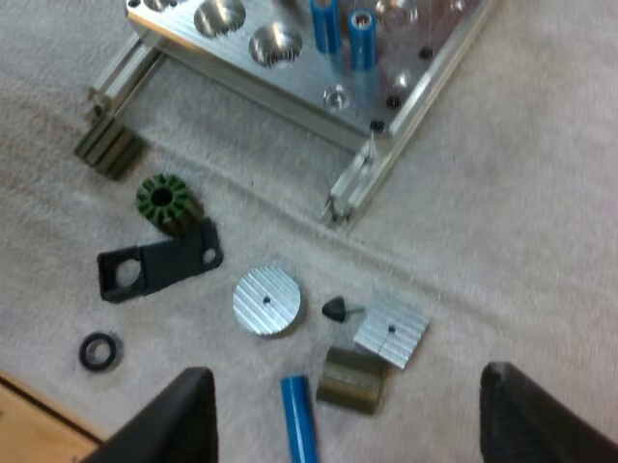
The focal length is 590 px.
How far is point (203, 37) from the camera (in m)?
0.452
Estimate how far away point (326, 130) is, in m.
0.445
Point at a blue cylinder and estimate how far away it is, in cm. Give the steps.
Location: (294, 386)
Endpoints: (286, 422), (312, 418)
Size in pixels = √((312 − 286)² + (422 − 418)²) = 26 px
Real size ≈ 1.8 cm
Depth = focal length × real size ÷ size in pixels = 590 × 1.8 ÷ 26 = 40.8 cm
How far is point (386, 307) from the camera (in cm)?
41.0
